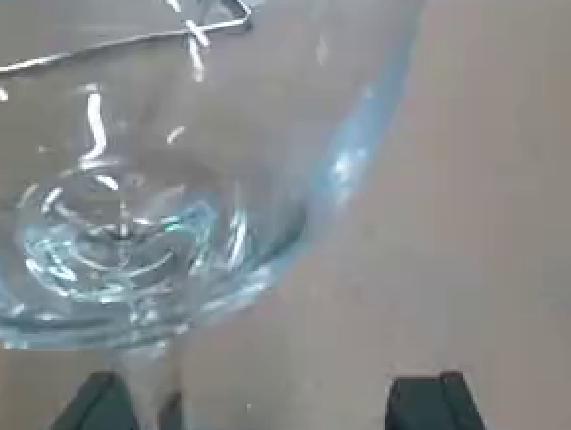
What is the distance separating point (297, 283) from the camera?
0.803 ft

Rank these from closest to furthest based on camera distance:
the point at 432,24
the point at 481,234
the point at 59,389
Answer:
the point at 59,389, the point at 481,234, the point at 432,24

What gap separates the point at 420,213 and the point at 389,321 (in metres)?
0.053

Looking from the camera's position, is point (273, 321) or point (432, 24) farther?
point (432, 24)

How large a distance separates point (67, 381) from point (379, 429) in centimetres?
8.7

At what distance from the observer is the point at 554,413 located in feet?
0.674

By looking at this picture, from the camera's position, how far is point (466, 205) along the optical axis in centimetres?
27.4

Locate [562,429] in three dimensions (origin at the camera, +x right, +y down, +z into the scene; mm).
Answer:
(74, 57, 202)

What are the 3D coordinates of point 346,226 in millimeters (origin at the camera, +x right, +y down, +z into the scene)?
(22, 4, 266)

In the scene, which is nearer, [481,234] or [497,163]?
[481,234]

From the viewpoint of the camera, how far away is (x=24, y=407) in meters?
0.210

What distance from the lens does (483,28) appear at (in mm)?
383

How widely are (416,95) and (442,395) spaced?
0.210 meters

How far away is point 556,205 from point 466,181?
0.034 meters

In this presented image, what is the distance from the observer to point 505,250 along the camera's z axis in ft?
0.838

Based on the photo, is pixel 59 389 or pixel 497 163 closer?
pixel 59 389

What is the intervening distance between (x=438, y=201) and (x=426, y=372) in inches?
3.09

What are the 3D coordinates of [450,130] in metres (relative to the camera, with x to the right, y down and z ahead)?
(0.069, -0.035, 0.311)

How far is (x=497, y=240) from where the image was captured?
0.259 m

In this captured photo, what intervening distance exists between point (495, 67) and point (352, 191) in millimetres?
126

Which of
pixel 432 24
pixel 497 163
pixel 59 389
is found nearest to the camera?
pixel 59 389

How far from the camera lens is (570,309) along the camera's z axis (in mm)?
234

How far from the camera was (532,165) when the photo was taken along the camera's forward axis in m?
0.292
